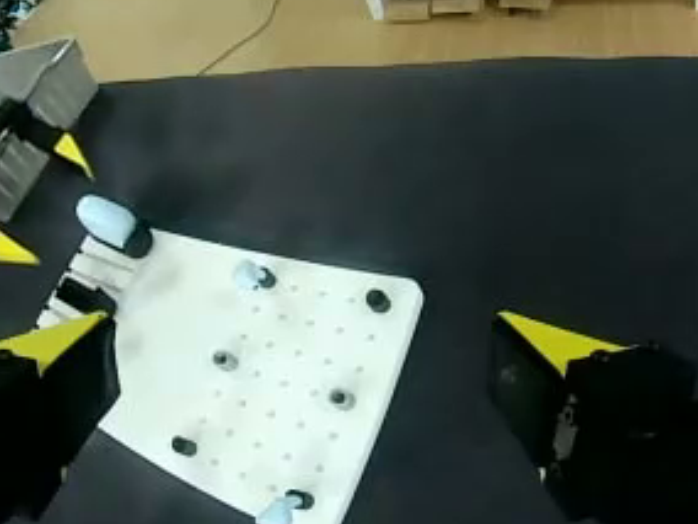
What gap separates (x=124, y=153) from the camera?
484 millimetres

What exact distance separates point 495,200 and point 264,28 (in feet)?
6.308

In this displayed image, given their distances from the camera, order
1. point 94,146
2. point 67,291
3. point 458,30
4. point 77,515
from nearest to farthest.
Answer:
point 77,515 → point 67,291 → point 94,146 → point 458,30

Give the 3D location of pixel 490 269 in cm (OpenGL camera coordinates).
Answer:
(8.1, -0.6, -29.6)

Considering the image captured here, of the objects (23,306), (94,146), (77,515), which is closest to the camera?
(77,515)

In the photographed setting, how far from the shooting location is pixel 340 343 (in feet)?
0.984

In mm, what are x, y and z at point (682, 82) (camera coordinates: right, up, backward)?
(242, 113, -302)

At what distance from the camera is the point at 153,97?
1.709 feet

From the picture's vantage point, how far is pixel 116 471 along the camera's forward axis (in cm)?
30.4

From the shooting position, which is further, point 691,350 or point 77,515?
point 77,515

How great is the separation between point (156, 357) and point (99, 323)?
0.827 feet

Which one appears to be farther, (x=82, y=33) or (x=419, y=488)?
(x=82, y=33)

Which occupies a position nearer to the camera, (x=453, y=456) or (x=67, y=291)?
(x=453, y=456)

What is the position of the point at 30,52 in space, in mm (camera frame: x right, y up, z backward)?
(-444, 268, -580)

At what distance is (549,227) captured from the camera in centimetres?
29.4

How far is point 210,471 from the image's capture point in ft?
0.927

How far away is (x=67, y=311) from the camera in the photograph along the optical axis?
15.18 inches

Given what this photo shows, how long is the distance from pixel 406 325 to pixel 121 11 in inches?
122.01

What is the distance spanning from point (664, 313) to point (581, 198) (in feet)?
0.297

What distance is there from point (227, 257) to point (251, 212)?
0.137ft

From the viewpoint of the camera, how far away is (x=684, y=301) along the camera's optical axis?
0.794 ft

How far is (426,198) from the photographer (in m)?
0.336

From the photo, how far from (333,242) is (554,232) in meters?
0.141
